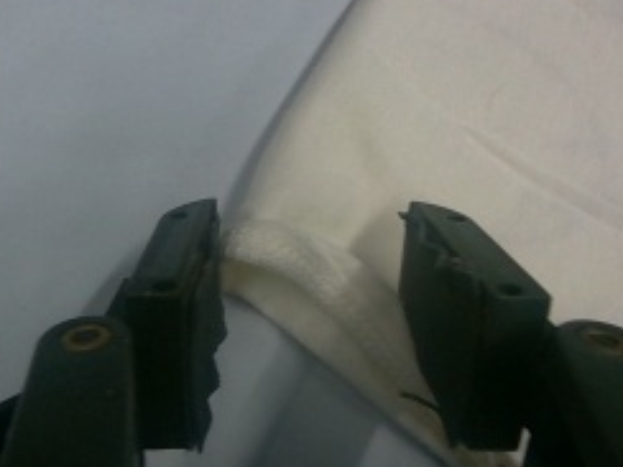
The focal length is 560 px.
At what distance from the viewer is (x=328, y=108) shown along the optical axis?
0.410 feet

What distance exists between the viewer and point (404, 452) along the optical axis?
4.02 inches

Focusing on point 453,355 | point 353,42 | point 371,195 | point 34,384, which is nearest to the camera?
point 34,384

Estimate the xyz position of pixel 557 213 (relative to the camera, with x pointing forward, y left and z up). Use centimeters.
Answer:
(12.4, -5.2, 0.4)

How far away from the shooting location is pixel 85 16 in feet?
0.414

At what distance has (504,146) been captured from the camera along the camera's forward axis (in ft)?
0.421

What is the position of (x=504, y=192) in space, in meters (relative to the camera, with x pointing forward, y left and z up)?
(0.124, -0.041, 0.009)

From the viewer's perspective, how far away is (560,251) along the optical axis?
0.397 ft

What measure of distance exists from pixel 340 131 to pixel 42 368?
0.082 meters

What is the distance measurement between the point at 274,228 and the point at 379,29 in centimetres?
6.8

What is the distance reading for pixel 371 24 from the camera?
13.6 cm

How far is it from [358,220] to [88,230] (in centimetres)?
5.3

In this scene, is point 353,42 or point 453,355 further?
point 353,42

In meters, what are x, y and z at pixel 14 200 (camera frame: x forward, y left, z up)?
(0.107, 0.061, 0.007)

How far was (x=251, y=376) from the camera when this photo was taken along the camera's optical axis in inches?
4.04

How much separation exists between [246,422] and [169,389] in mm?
32

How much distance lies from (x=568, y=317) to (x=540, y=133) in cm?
4.4

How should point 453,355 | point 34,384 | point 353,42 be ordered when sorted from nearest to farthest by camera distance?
point 34,384 < point 453,355 < point 353,42

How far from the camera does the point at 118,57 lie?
4.85 inches

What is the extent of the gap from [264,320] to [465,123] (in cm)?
6.7

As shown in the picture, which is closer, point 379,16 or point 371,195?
point 371,195

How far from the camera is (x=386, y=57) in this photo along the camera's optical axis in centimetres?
13.3

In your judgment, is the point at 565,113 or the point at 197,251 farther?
the point at 565,113
